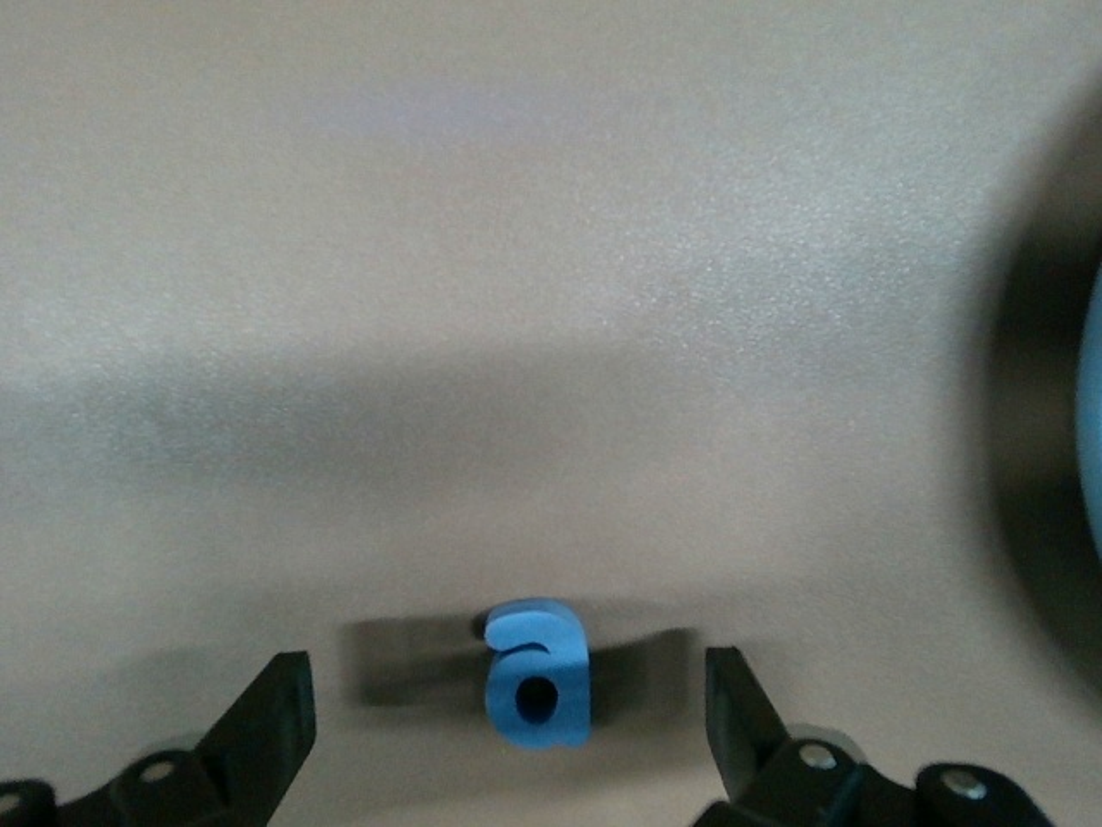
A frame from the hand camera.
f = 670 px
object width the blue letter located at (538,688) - 2.2 centimetres.
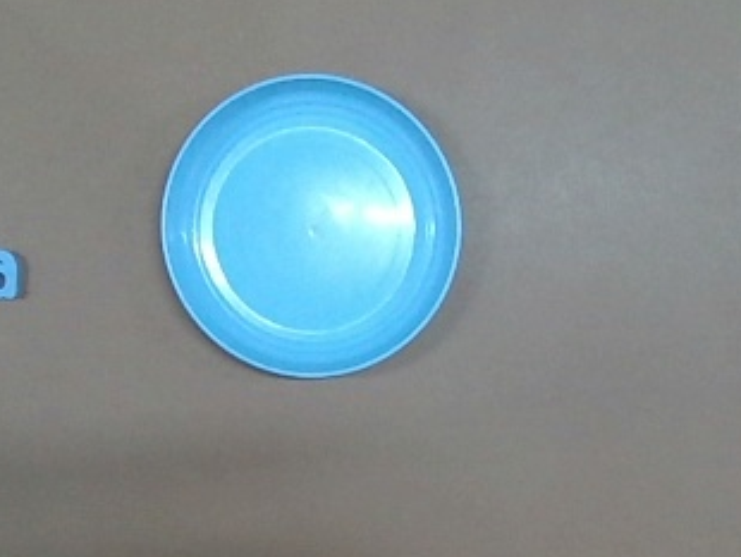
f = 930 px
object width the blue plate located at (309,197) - 19.6 centimetres.
